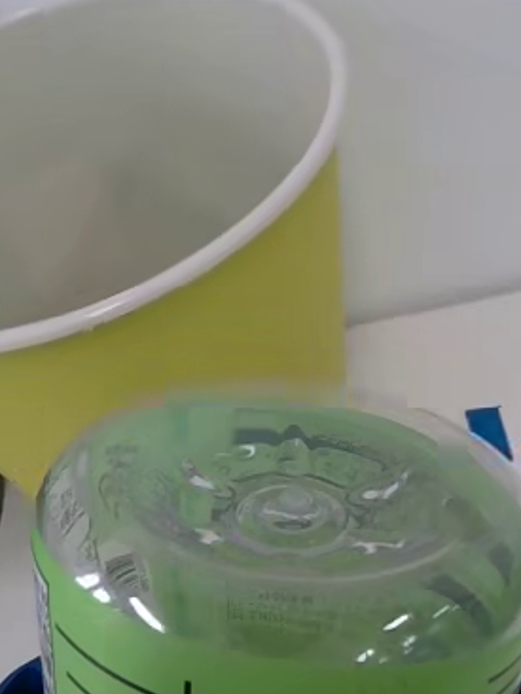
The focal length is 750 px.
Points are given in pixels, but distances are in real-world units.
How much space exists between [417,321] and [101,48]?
244 millimetres

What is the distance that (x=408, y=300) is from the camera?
0.480 m

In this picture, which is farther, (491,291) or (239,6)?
(491,291)

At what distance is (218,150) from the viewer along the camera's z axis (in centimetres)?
36.4

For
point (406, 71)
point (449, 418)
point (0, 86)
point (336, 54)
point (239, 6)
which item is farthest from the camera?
point (449, 418)

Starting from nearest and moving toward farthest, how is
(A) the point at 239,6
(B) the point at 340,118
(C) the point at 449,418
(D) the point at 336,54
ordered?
(B) the point at 340,118 < (D) the point at 336,54 < (A) the point at 239,6 < (C) the point at 449,418

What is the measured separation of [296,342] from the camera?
25.7 centimetres

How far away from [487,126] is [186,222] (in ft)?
0.535

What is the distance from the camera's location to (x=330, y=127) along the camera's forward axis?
0.223 metres

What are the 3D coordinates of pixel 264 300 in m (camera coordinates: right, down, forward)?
(0.001, -0.013, 0.225)

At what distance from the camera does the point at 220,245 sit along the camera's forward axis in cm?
19.8

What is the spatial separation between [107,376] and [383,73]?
0.232 meters

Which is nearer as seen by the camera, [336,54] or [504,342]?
[336,54]

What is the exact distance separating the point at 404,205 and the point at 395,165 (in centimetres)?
2.8

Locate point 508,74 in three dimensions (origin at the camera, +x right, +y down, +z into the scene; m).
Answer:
(0.120, -0.131, 0.373)

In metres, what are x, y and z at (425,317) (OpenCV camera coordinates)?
(0.103, -0.018, 0.473)

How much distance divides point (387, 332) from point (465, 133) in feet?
0.422

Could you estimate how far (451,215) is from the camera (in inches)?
17.05

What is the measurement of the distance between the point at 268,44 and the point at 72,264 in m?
0.163

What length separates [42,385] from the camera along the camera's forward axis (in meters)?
0.208

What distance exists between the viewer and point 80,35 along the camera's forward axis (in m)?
0.332

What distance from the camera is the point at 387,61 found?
363mm

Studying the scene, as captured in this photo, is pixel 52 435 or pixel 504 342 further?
pixel 504 342
